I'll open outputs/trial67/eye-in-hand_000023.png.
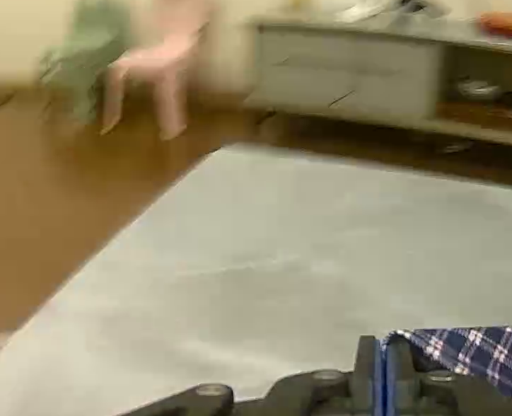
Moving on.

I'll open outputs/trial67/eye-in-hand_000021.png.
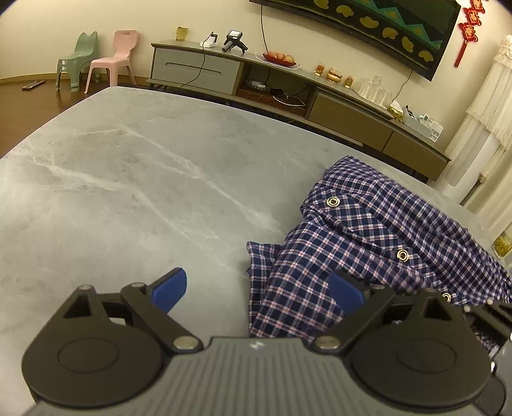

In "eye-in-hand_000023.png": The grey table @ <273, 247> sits 0.51 m from the camera.
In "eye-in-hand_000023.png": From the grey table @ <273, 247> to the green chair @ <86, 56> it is 2.02 m.
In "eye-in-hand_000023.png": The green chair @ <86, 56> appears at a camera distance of 2.22 m.
